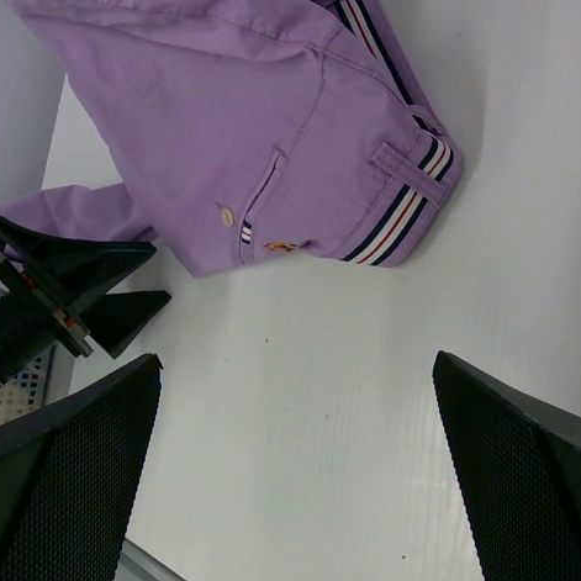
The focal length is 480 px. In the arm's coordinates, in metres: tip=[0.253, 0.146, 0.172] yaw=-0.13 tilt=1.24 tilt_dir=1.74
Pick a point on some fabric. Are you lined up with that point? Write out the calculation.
Fabric: pixel (271, 130)
Going straight down, the gripper lands at: (481, 391)
Gap right in the image ≈ -0.091 m
Gap up in the image ≈ 0.168 m
Image right, in the arm's axes = (cos(yaw), sin(yaw)) = (cos(-0.13), sin(-0.13)) = (0.992, -0.130)
Image up, in the arm's axes = (-sin(yaw), cos(yaw)) = (0.130, 0.992)
Move = gap right · image right + gap up · image up = -0.091 · (0.992, -0.130) + 0.168 · (0.130, 0.992) = (-0.068, 0.178) m
Goal = tip + move = (0.253, 0.146) + (-0.068, 0.178) = (0.185, 0.324) m
Length of the move = √((-0.068)² + 0.178²) = 0.191 m
Lined up (within 0.02 m)? 0.191 ≥ 0.02, so no
